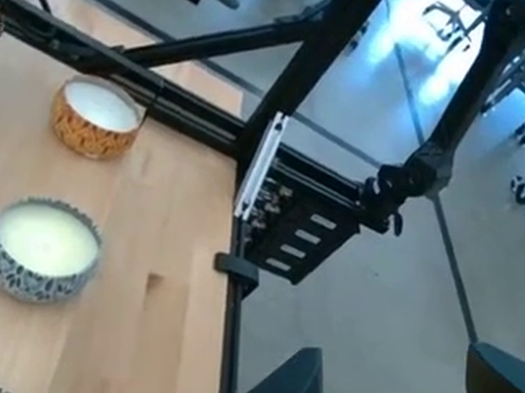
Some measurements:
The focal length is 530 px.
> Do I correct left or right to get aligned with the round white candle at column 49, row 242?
left
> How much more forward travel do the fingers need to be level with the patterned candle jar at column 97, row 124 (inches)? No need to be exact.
12 inches
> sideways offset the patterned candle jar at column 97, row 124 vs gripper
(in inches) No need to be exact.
left by 8 inches
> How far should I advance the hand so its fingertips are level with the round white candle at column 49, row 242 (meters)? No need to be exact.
0.21 meters
